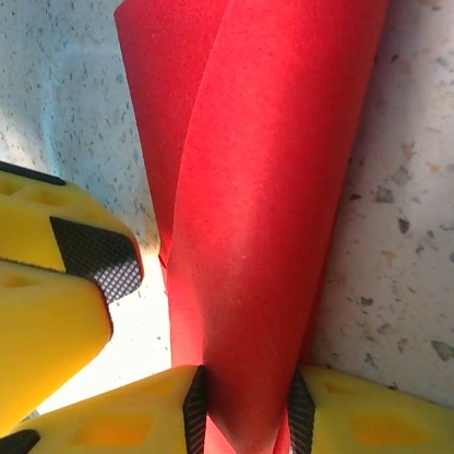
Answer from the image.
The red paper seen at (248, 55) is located 6.7 cm from the end effector's fingertips.
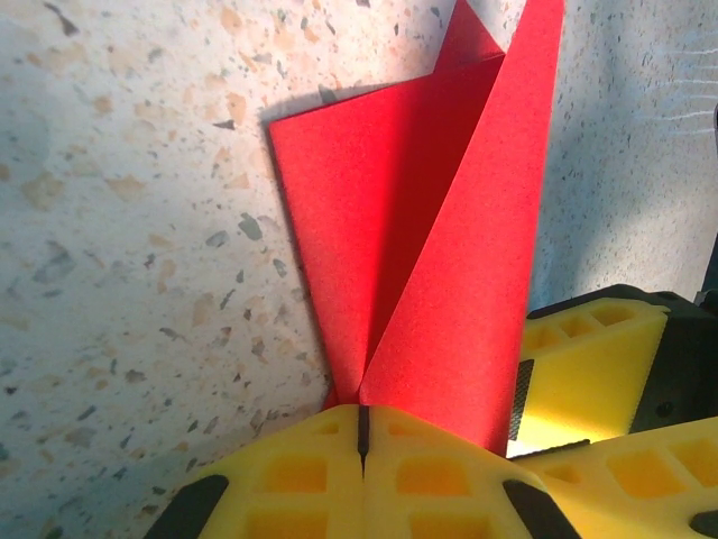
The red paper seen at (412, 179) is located 5.3 cm from the end effector's fingertips.
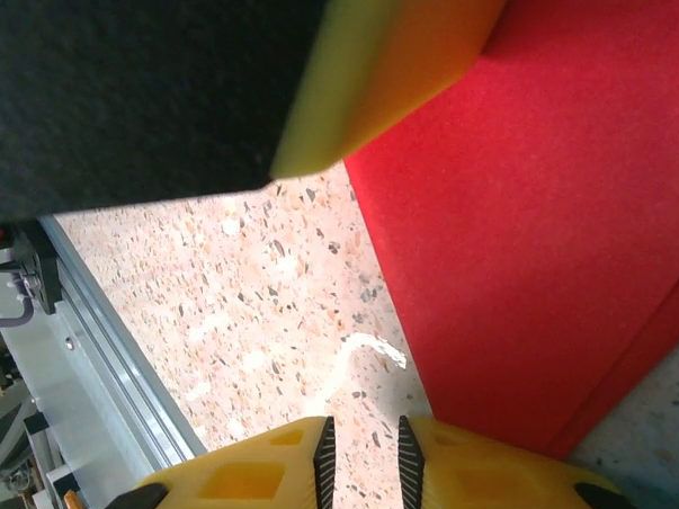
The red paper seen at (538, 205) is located 5.9 cm from the end effector's fingertips.
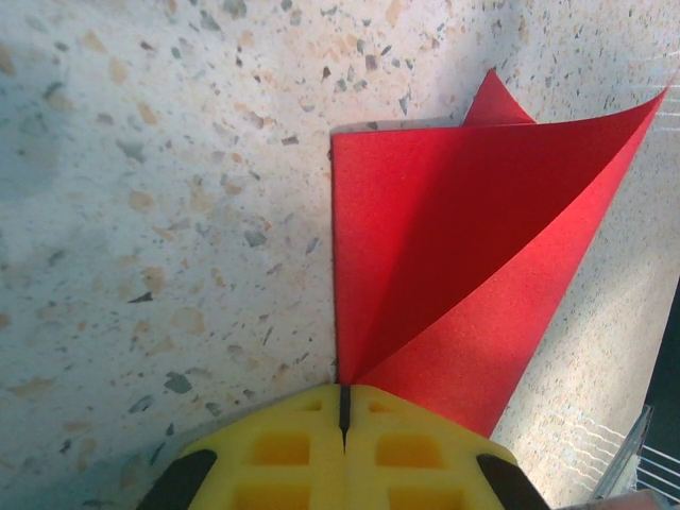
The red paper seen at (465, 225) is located 5.0 cm from the end effector's fingertips.
